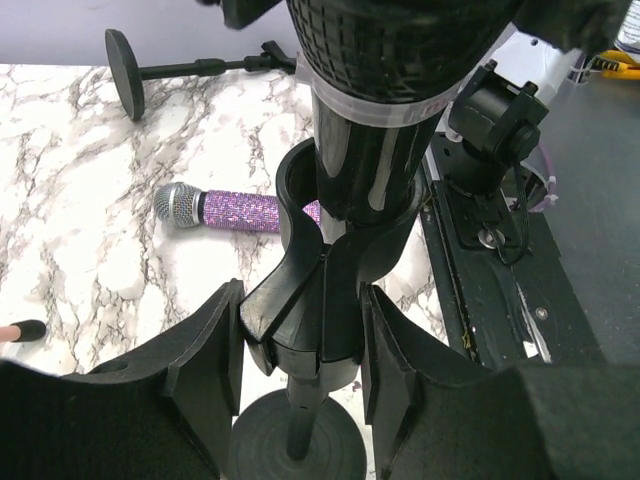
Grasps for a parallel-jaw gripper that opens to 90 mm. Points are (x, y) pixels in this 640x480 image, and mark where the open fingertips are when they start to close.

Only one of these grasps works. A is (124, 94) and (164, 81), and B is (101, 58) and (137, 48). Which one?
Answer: B

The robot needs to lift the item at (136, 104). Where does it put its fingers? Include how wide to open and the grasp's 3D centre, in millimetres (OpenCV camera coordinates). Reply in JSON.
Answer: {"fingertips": [[105, 65], [144, 54]], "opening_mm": 51, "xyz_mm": [-257, -240, 503]}

